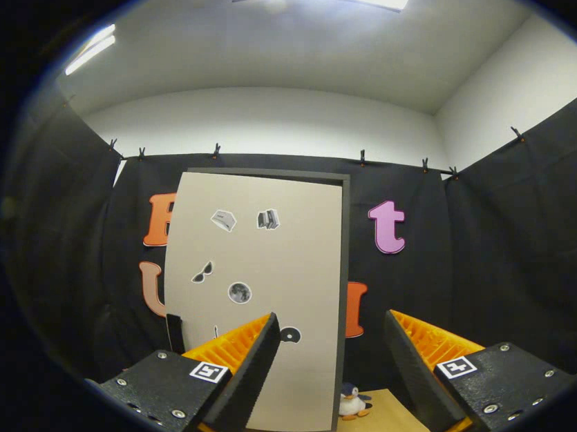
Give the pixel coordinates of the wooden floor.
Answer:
(388, 426)

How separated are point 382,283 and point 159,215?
131.1 cm

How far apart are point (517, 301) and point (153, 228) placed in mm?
1910

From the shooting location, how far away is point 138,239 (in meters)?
1.120

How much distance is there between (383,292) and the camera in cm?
103.8

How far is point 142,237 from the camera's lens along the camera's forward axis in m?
1.125

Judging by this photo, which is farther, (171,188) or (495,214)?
(171,188)

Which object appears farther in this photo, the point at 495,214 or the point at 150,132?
the point at 150,132

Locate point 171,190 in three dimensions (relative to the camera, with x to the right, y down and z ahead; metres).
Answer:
(-0.717, -0.178, 1.232)

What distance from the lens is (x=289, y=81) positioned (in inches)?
71.68

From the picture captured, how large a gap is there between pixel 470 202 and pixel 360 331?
1025 mm

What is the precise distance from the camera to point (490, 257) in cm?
76.3

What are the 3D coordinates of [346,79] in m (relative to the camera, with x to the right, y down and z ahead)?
(0.468, -1.499, 1.720)

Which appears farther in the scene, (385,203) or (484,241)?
(385,203)

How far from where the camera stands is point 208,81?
180.4 centimetres

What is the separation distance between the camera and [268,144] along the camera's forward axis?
1678 millimetres

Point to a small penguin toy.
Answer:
(353, 401)

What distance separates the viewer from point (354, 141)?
170.4 centimetres

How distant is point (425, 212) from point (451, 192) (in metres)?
0.242
